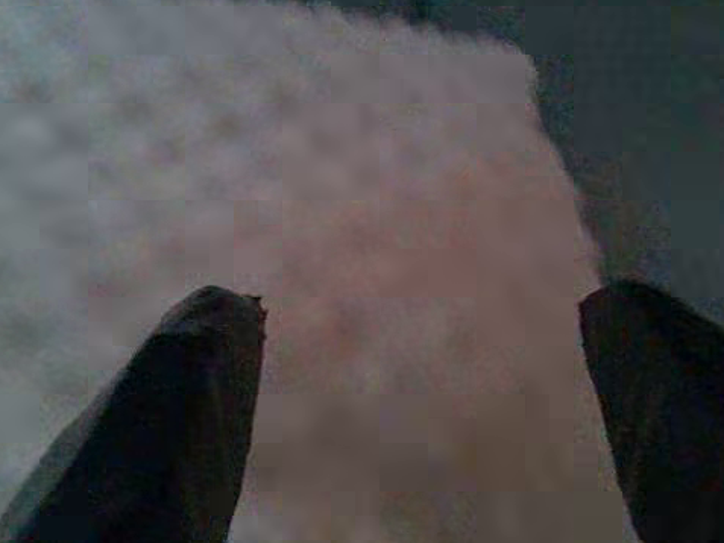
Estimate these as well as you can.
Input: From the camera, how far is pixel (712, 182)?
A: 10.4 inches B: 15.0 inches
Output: A
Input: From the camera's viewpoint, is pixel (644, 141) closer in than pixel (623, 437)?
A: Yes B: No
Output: B
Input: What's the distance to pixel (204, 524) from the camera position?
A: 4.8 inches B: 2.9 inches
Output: B
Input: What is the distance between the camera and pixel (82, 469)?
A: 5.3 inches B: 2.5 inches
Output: B
